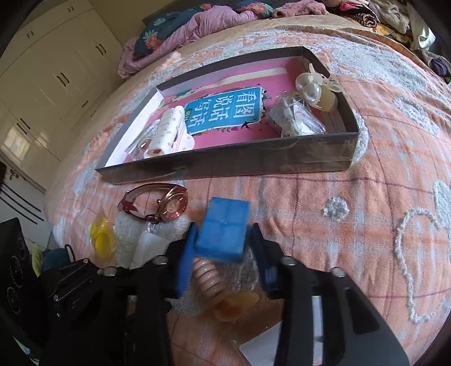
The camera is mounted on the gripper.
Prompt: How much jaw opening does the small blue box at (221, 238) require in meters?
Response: 0.030 metres.

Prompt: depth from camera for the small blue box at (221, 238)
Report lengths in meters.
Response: 0.108 metres.

